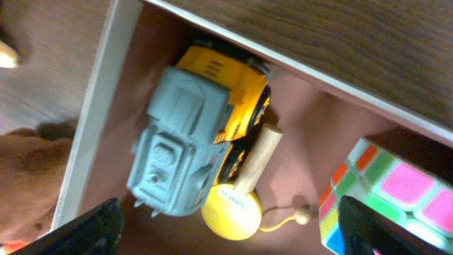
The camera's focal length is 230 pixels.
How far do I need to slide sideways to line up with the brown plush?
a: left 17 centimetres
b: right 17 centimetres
a

